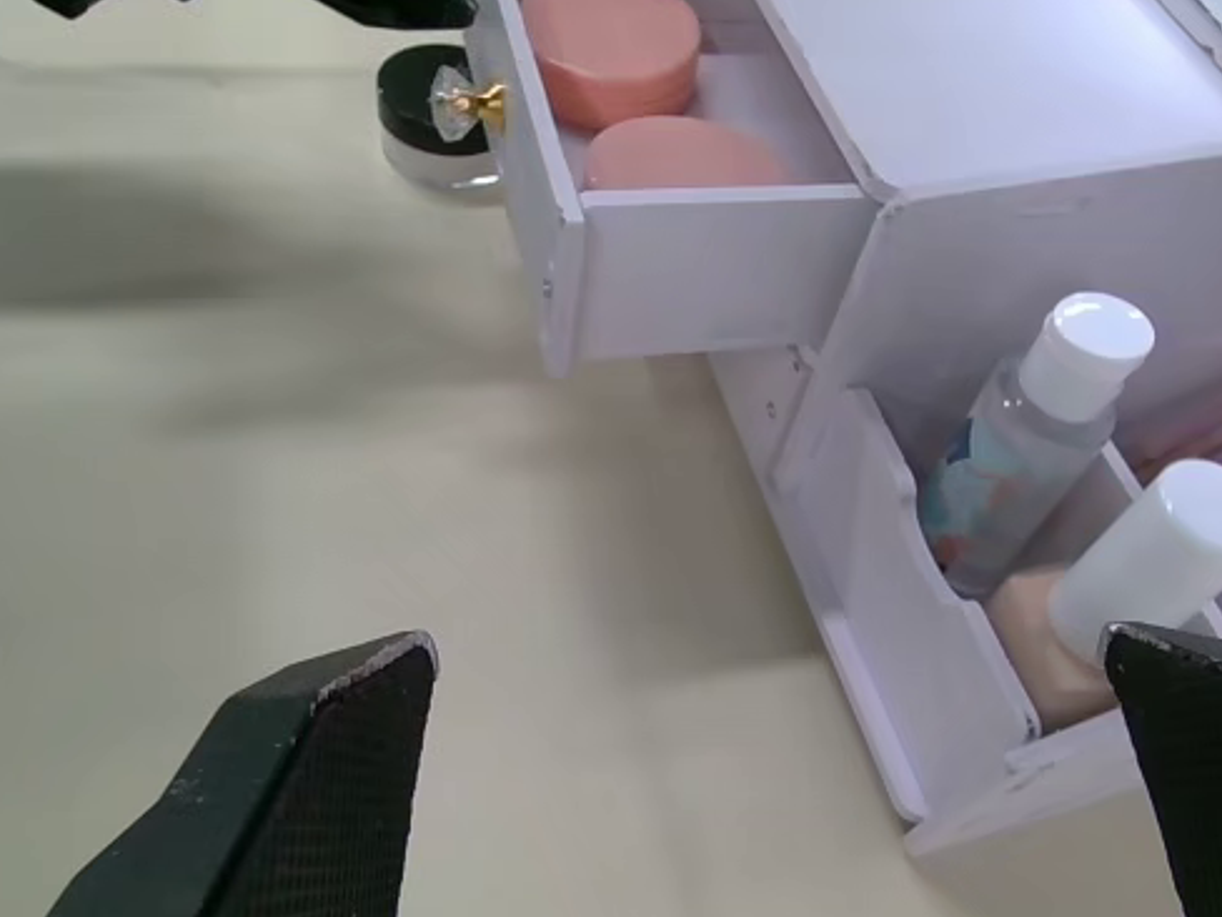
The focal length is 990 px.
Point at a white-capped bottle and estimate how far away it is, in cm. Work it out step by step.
Position in the image: (1042, 422)
Edges: (977, 397), (1079, 474)
Apparent size = √((1079 − 977)² + (474 − 397)²) = 128 px
True size ≈ 3.1 cm
Distance = focal length × true size / apparent size = 990 × 3.1 / 128 = 24.0 cm
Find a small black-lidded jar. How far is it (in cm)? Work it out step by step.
Position in the image: (446, 166)
Edges: (409, 48), (450, 197)
Apparent size = √((450 − 409)² + (197 − 48)²) = 155 px
True size ≈ 5.8 cm
Distance = focal length × true size / apparent size = 990 × 5.8 / 155 = 37.0 cm
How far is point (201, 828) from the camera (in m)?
0.061
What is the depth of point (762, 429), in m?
0.297
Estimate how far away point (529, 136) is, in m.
0.224
